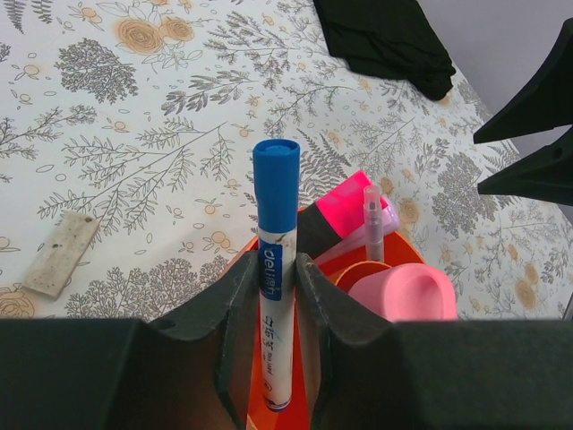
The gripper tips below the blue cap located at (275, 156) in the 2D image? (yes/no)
yes
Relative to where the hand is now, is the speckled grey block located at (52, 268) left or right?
left
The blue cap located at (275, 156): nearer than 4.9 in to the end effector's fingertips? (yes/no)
yes
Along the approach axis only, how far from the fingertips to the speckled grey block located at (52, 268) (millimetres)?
28
